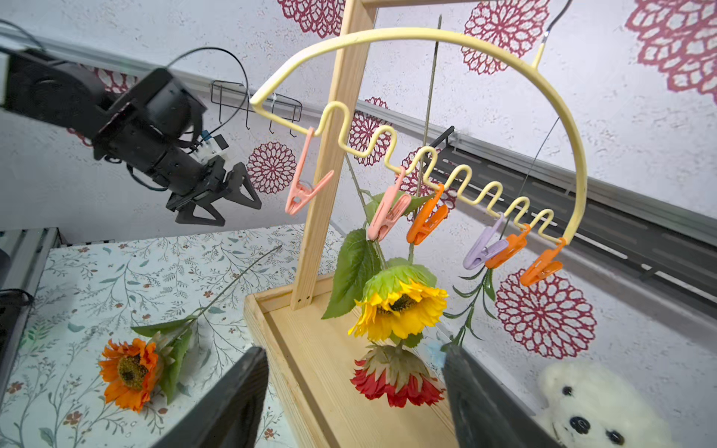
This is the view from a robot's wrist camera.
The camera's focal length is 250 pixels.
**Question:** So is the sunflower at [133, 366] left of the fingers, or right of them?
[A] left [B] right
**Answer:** [A] left

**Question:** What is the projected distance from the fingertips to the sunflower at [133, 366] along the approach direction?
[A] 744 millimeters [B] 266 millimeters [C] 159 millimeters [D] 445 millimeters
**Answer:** [C] 159 millimeters

